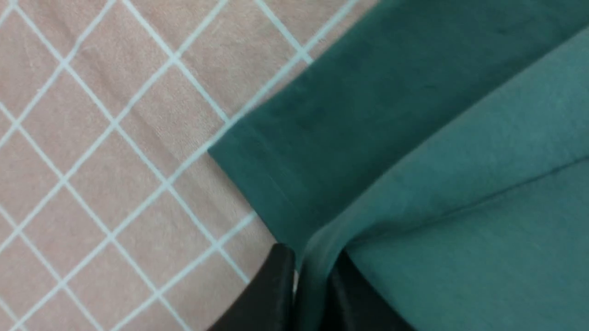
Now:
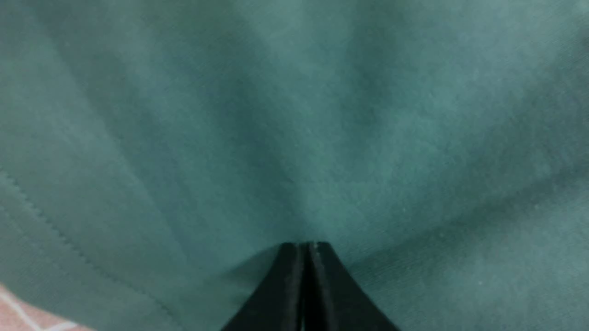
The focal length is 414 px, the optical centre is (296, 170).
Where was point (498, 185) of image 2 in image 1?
out of view
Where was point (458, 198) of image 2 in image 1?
out of view
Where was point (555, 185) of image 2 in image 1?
out of view
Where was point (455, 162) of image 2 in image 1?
out of view
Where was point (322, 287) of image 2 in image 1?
on the gripper
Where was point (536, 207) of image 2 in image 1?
out of view
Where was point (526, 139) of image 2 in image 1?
out of view
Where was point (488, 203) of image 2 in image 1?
out of view
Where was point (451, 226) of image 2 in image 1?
out of view
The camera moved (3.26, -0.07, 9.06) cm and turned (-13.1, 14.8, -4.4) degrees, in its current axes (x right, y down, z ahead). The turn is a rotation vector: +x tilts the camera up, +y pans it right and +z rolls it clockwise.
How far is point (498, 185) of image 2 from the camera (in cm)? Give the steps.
In image 1: out of view, so can't triangulate
Estimated depth: about 11.4 cm
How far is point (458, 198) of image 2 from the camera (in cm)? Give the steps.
In image 1: out of view, so can't triangulate
Estimated depth: about 11.5 cm
